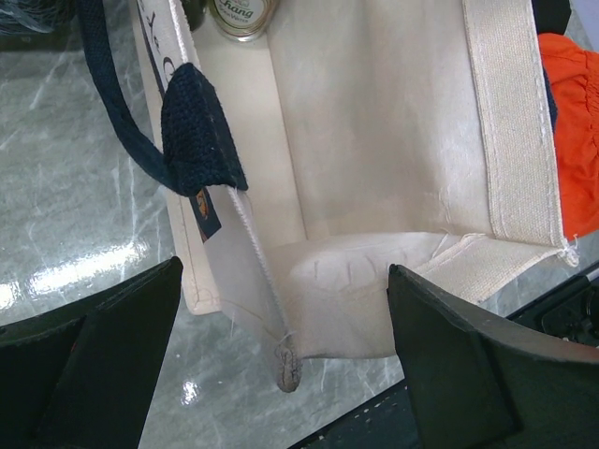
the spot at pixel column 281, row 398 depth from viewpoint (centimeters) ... 34.1
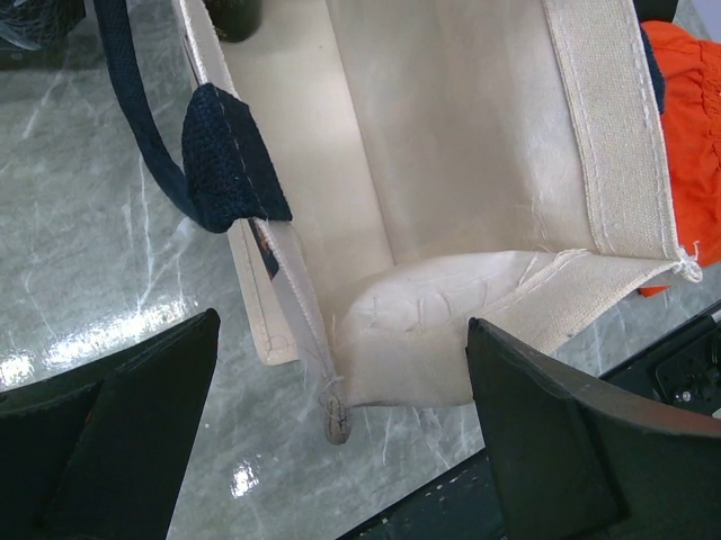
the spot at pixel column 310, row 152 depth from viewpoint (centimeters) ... 38.0
